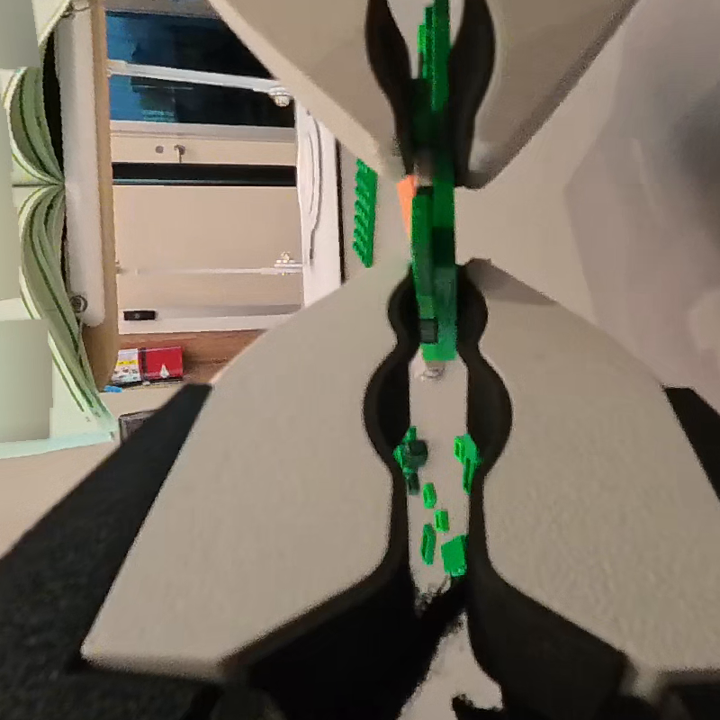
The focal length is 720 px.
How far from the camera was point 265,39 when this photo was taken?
0.095 metres

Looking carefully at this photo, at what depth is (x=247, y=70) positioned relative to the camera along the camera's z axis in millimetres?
3873

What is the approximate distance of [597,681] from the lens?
2.59 inches

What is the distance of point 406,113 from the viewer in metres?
0.105

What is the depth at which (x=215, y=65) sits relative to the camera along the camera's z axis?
3.872 meters

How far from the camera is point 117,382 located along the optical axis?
2484mm
